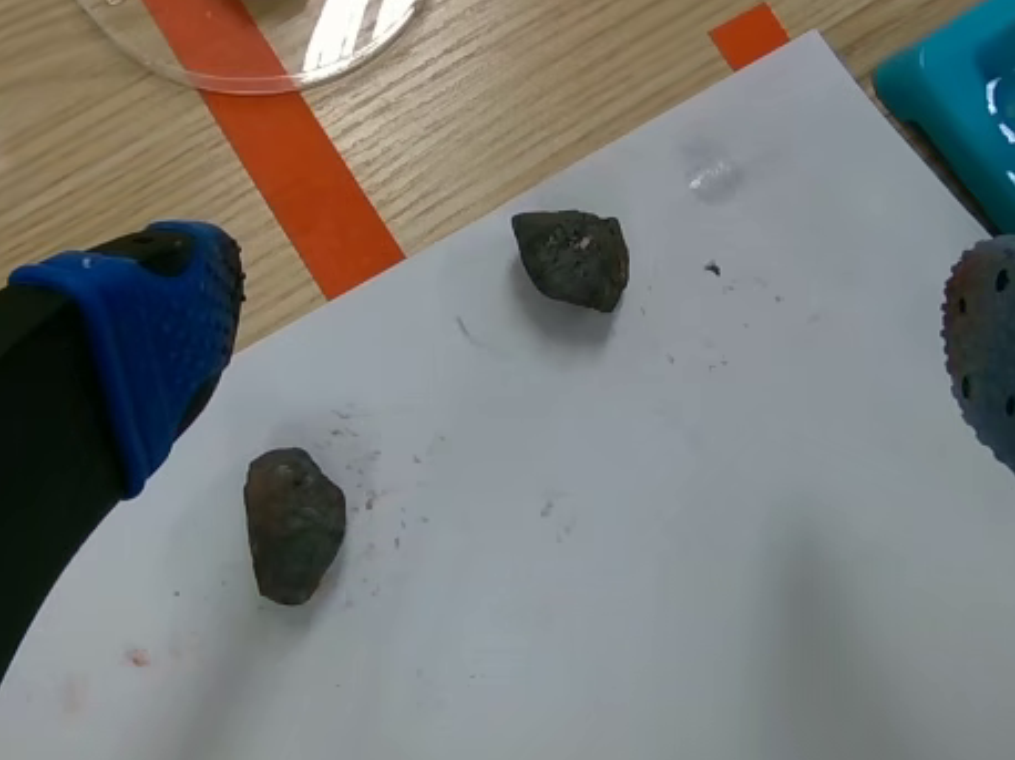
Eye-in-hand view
Query: Estimate the distance from the camera to the dark mineral at x=293, y=501.
Result: It's 159 millimetres away.
Query: Whats the length of the dark mineral at x=293, y=501
Result: 28 millimetres.
Query: Can you estimate how wide the dark mineral at x=293, y=501 actually is?
Result: About 18 millimetres.
